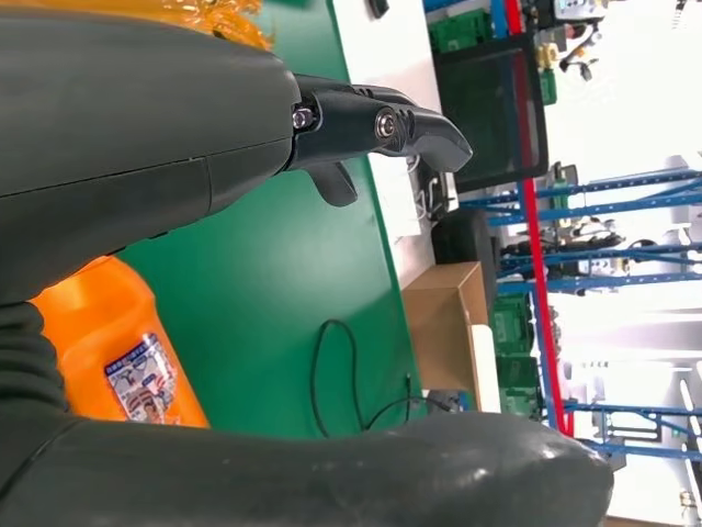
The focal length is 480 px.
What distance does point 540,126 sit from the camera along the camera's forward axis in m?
1.47

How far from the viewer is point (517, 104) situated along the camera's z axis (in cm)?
147.1

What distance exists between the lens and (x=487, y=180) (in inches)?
59.98

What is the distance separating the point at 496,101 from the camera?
148.3cm

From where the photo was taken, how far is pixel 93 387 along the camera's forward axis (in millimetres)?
284

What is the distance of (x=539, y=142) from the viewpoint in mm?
1473
